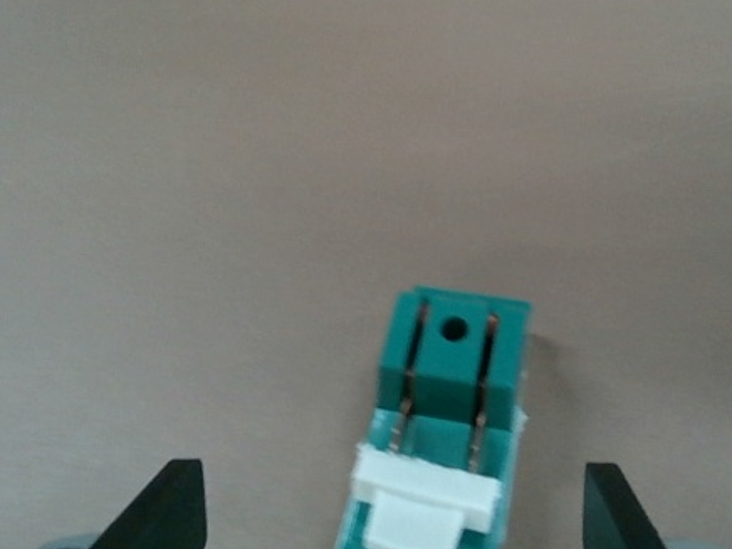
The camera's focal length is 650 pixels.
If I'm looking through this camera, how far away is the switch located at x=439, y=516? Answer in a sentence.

The distance from the camera to the switch located at x=439, y=516 is 6.6 in.

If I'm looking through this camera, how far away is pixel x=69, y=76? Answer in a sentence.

The distance from the camera to pixel x=69, y=76 is 14.9 in.

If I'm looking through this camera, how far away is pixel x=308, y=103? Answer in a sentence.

The distance from the camera to pixel x=308, y=103 is 13.4 in.

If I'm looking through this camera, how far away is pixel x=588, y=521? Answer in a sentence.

The distance from the camera to pixel x=588, y=521 is 5.6 in.

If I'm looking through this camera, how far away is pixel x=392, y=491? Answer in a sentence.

The distance from the camera to pixel x=392, y=491 is 6.7 in.

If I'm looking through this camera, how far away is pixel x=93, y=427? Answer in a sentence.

The distance from the camera to pixel x=93, y=427 is 9.8 in.

